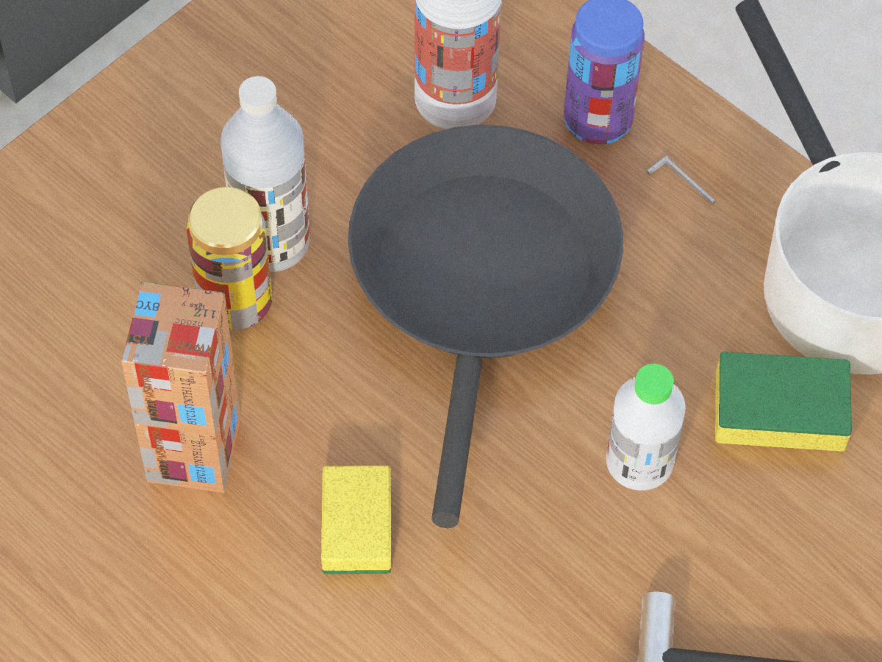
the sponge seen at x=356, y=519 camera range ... 6.2 feet.
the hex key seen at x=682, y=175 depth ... 6.9 feet.
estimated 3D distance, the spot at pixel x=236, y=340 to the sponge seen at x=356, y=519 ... 0.7 feet.
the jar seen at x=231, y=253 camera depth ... 6.3 feet.
